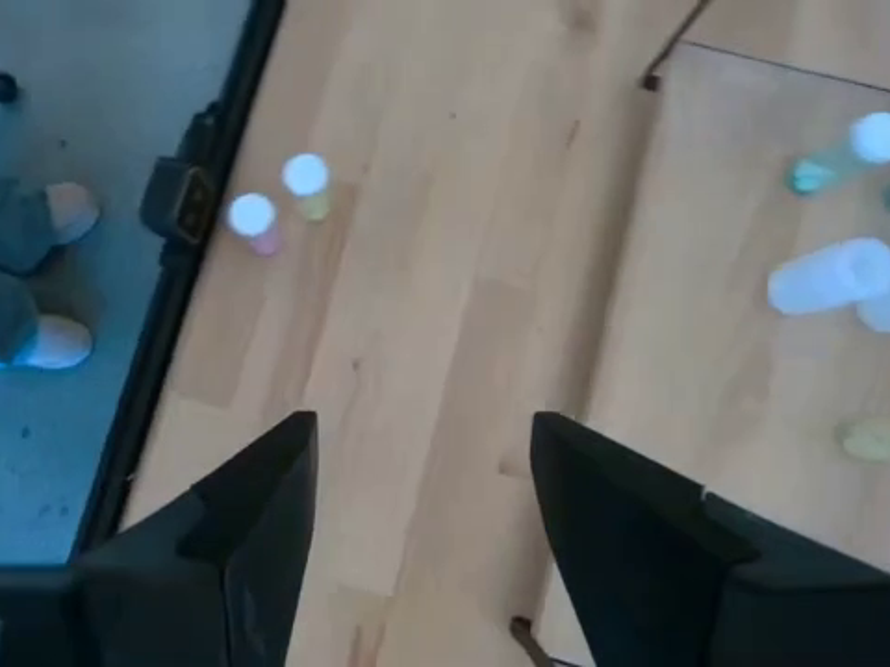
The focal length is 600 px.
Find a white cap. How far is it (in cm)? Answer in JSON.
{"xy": [879, 132], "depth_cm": 32.7}
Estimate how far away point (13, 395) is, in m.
1.256
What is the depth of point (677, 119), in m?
0.397
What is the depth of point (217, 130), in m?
0.444
